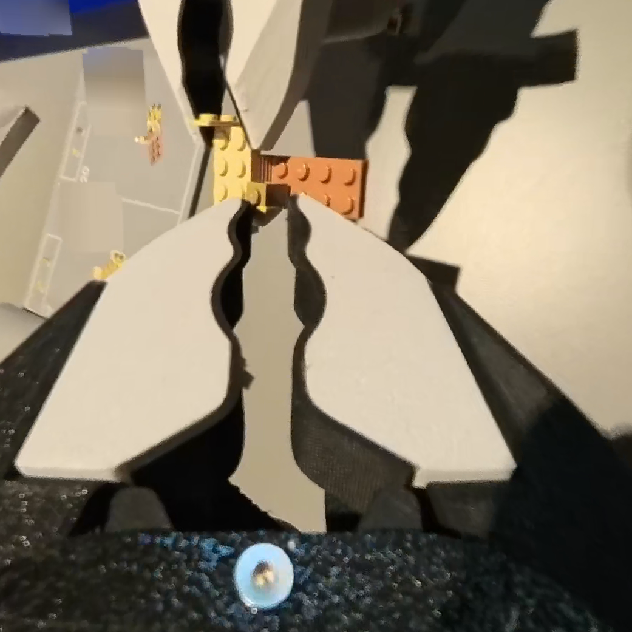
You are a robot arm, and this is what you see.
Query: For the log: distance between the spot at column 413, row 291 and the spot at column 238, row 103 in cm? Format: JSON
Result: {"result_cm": 7.3}
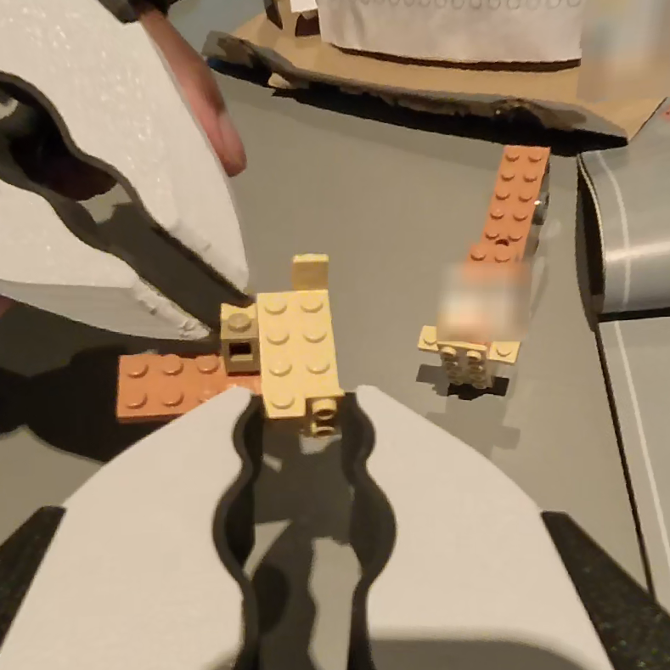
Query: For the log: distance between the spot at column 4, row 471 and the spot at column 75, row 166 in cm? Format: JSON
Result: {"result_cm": 12.7}
